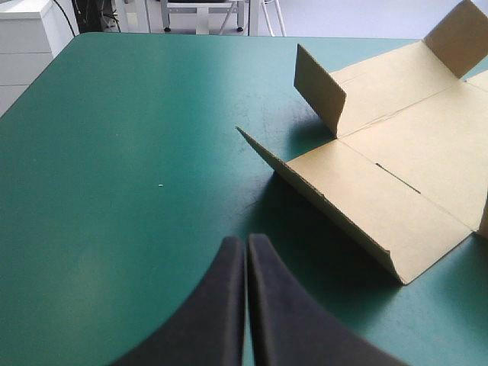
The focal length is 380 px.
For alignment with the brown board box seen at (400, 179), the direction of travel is right.
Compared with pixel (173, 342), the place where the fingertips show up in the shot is higher.
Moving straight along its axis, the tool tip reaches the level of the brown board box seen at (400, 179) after 27.7 centimetres.
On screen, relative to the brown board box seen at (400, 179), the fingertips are lower.
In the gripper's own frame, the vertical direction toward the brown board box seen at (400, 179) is down.
